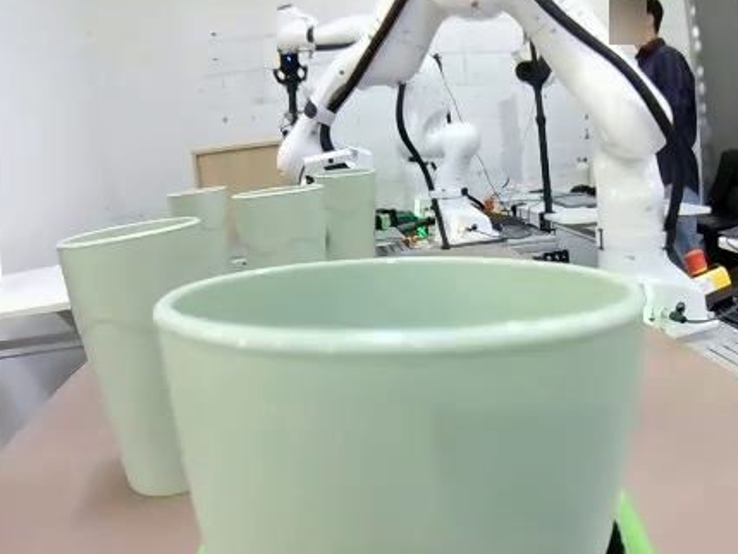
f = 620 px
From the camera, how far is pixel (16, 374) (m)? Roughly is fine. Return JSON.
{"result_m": 1.93}
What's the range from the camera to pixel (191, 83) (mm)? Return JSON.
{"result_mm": 3455}
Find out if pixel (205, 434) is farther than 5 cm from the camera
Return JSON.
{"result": true}
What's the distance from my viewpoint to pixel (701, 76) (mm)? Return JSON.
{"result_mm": 3792}
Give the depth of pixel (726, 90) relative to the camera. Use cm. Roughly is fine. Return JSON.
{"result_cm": 356}
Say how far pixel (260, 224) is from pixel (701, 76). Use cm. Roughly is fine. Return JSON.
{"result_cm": 426}
